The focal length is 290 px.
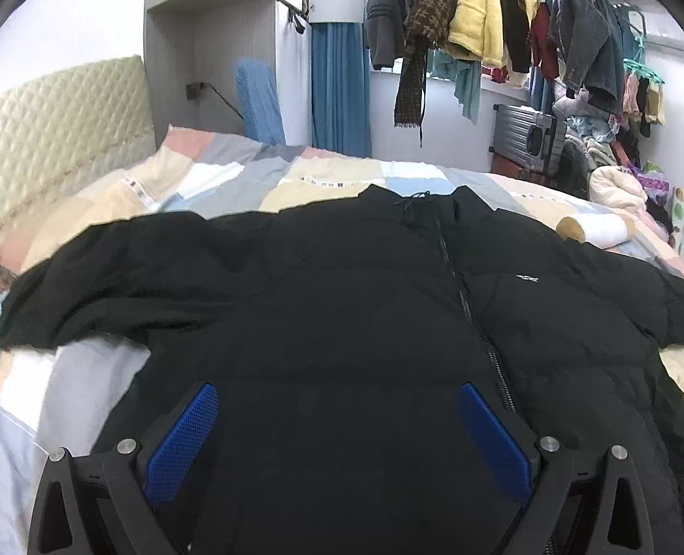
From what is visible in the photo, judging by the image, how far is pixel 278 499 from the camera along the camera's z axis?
12.8 centimetres

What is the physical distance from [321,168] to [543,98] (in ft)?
6.650

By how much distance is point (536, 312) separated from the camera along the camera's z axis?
0.829ft

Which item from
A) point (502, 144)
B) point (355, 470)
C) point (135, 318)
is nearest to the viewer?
point (355, 470)

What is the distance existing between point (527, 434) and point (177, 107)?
1.481 metres

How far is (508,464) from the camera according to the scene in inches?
2.45

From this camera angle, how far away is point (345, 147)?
6.376 feet

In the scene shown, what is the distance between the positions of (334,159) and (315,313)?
2.050 feet

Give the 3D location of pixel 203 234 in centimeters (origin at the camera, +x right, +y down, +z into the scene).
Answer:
(-16.3, -5.3, 31.9)

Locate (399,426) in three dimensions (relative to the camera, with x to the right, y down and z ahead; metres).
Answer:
(0.037, 0.093, 0.166)

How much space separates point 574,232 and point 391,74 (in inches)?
73.33

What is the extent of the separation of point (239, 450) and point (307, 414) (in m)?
0.052

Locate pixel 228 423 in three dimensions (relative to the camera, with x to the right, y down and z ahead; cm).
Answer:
(-7.7, 9.8, 16.9)

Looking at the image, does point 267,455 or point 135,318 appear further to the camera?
point 135,318

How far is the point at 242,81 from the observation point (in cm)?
79.6

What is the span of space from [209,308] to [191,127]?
1.325 m

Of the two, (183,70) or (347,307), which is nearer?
(347,307)

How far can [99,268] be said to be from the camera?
0.266m

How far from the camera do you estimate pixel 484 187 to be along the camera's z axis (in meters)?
0.651

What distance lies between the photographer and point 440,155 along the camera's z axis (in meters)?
2.039

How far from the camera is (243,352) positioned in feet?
0.726

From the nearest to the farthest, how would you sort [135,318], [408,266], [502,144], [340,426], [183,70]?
[340,426] < [135,318] < [408,266] < [183,70] < [502,144]
